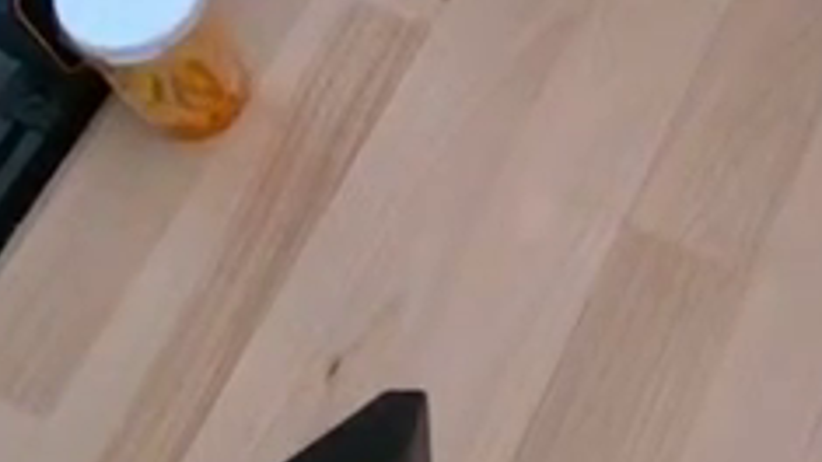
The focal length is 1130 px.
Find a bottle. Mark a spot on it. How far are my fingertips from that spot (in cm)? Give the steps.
Where the fingertips would meet: at (670, 433), depth ≈ 10.9 cm
Bottle: at (134, 15), depth ≈ 34.2 cm
Ahead = object depth - fingertip depth = 34.2 - 10.9 = 23.3 cm
Right of the fingertips ≈ -14.0 cm
Down from the fingertips ≈ -8.7 cm
Distance = sqrt(ahead^2 + right^2 + down^2) = sqrt(23.3^2 + (-14.0)^2 + (-8.7)^2) = 28.5 cm
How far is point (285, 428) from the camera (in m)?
0.361
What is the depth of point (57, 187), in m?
0.398
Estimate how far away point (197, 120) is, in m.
0.392
